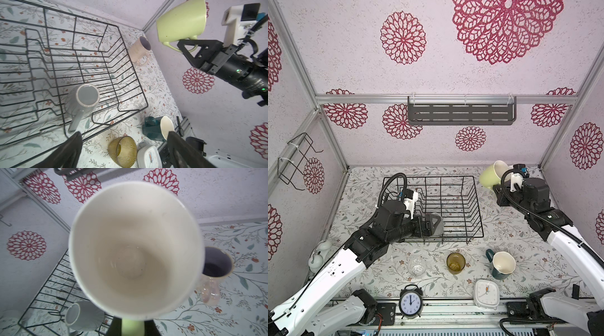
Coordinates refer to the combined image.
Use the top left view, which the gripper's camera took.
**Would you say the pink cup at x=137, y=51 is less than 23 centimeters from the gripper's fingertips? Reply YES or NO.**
NO

